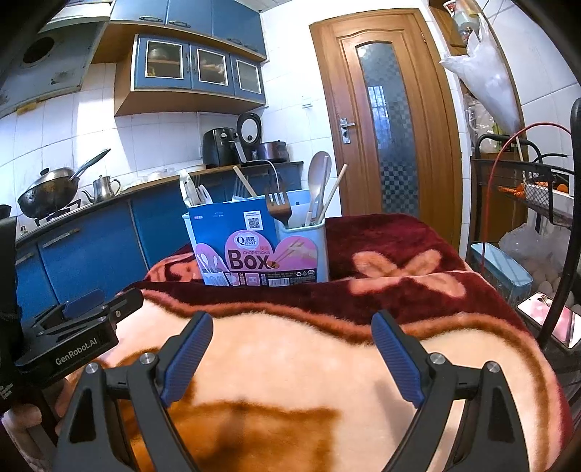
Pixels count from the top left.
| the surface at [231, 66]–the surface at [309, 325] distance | 66.4 inches |
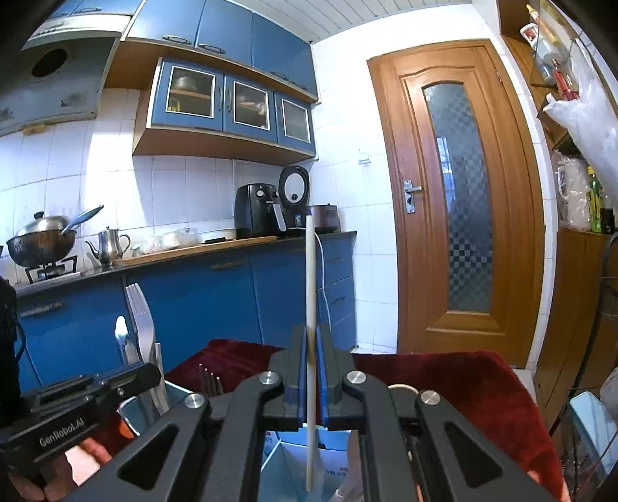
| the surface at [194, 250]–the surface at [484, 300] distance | 53.0 inches |
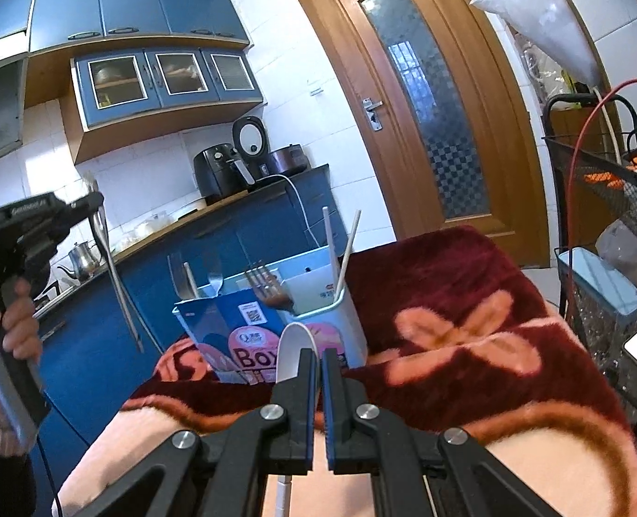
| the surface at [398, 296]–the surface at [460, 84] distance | 48.9 inches |
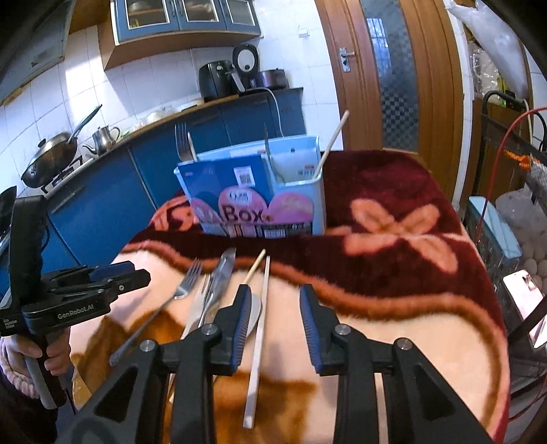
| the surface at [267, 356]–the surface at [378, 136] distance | 57.3 inches |
